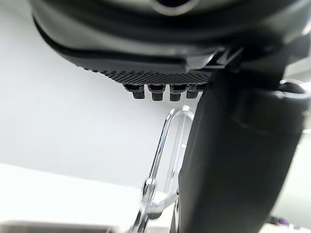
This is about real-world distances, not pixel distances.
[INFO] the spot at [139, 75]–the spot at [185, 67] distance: 2 centimeters
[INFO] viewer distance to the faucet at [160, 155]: 41 centimeters
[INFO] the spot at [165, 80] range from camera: 7 centimeters
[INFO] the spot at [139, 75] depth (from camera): 7 centimeters
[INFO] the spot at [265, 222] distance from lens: 6 centimeters
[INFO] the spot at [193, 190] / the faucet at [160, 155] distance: 35 centimeters
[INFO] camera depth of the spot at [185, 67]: 5 centimeters
